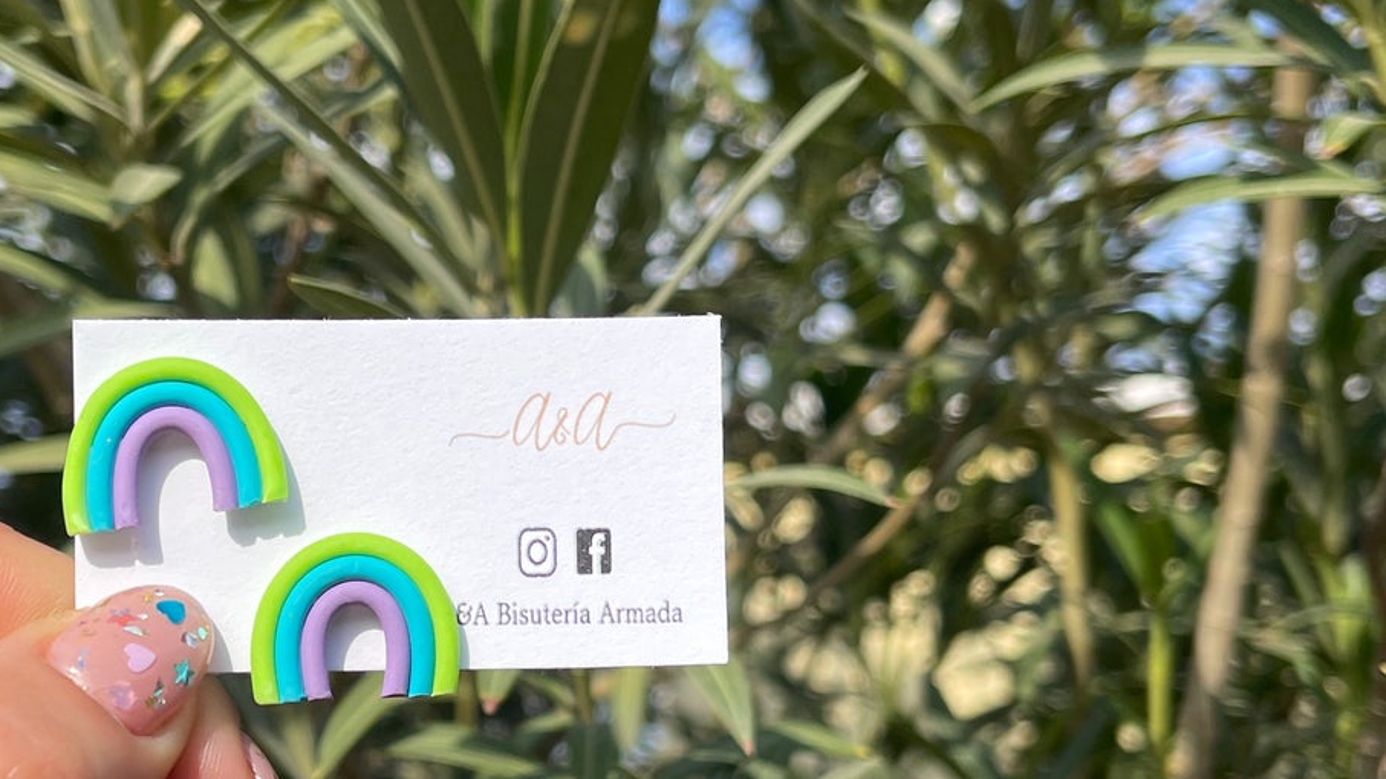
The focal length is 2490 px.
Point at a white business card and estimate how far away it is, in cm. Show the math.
Pixel: (407, 493)
Endpoints: (65, 469), (719, 510)
Size in pixels = √((719 - 65)² + (510 - 469)²) = 655 px
Real size ≈ 8.8 cm
Distance from the camera = focal length × real size / size in pixels = 2490 × 8.8 / 655 = 33.5 cm
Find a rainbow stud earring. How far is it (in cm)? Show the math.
Pixel: (169, 413)
Endpoints: (65, 461), (268, 426)
Size in pixels = √((268 - 65)² + (461 - 426)²) = 206 px
Real size ≈ 2.7 cm
Distance from the camera = focal length × real size / size in pixels = 2490 × 2.7 / 206 = 32.6 cm
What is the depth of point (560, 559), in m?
0.334
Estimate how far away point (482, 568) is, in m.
0.333
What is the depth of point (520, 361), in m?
0.333
